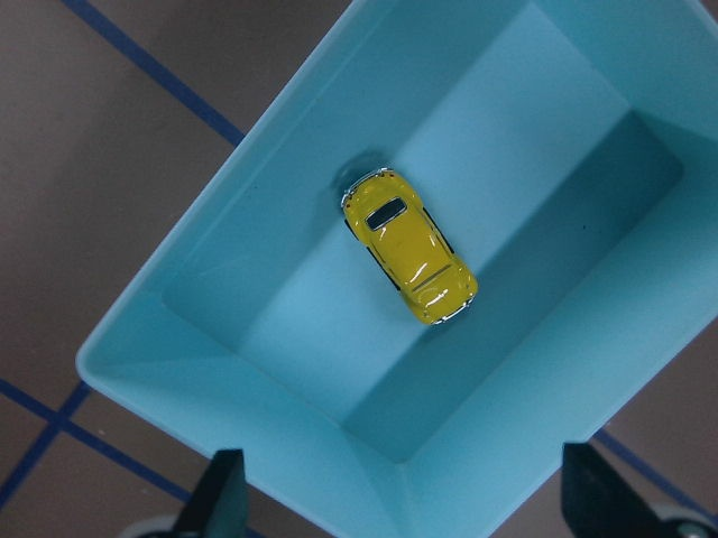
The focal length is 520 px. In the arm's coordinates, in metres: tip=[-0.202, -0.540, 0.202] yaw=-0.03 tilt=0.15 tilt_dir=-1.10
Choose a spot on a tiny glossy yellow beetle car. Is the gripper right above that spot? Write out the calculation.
Tiny glossy yellow beetle car: at (387, 218)
Going straight down, the gripper lands at: (358, 288)
Gap right in the picture ≈ 0.015 m
Gap up in the picture ≈ 0.053 m
Picture right, in the arm's axes = (cos(yaw), sin(yaw)) = (cos(-0.03), sin(-0.03)) = (1.000, -0.030)
Picture up, in the arm's axes = (-sin(yaw), cos(yaw)) = (0.030, 1.000)
Move = gap right * picture right + gap up * picture up = 0.015 * (1.000, -0.030) + 0.053 * (0.030, 1.000) = (0.017, 0.053) m
New position = tip + move = (-0.202, -0.540) + (0.017, 0.053) = (-0.185, -0.487) m
Distance to move = sqrt(0.017^2 + 0.053^2) = 0.056 m
Lined up (within 0.02 m)? 0.056 >= 0.02, so no
